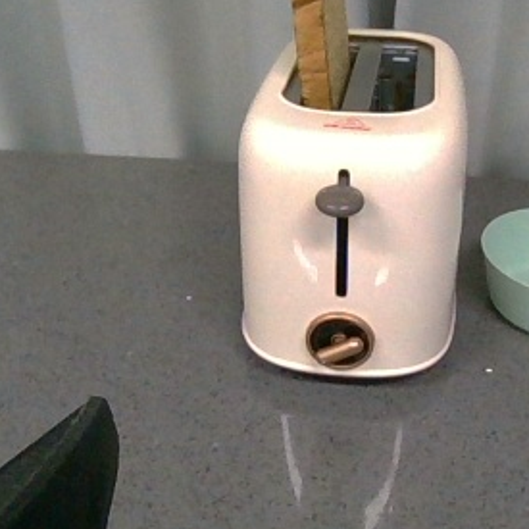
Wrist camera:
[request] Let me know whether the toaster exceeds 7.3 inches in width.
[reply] Nope.
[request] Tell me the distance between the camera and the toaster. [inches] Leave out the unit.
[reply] 15.0
